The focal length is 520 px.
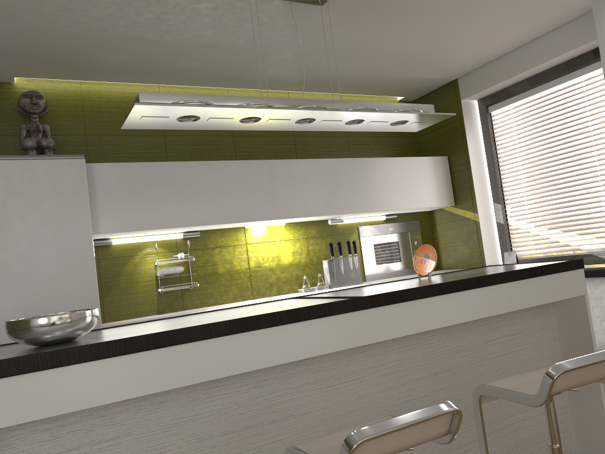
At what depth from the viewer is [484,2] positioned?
3035mm

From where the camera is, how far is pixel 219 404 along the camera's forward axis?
205cm

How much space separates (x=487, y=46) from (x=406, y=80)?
27.5 inches

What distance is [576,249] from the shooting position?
3773 millimetres

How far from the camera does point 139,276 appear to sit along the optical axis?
352cm

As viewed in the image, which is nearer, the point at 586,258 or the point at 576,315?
the point at 576,315

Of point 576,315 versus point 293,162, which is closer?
point 576,315

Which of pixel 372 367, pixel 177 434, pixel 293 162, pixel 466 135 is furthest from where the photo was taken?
pixel 466 135

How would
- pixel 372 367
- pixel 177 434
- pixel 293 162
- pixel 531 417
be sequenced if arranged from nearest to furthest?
pixel 177 434, pixel 372 367, pixel 531 417, pixel 293 162

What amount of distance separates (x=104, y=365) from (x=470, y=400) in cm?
183

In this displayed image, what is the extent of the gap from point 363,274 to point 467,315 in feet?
6.41

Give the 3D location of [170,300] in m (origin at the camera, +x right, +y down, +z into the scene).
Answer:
(-0.91, 0.51, 3.60)

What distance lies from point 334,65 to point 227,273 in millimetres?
1681

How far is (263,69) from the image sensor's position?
11.9ft

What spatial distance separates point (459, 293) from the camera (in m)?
2.43

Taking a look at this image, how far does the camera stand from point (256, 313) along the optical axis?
6.91ft

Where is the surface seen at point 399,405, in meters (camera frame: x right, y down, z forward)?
(0.45, 0.83, 2.44)

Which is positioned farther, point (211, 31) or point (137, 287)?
point (137, 287)

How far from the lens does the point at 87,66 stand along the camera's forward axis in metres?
3.21

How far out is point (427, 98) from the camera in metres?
4.72

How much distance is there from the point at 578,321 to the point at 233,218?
2.17 m

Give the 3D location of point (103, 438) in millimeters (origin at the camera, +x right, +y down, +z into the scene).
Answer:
(-698, 744, 1840)

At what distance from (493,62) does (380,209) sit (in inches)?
56.1
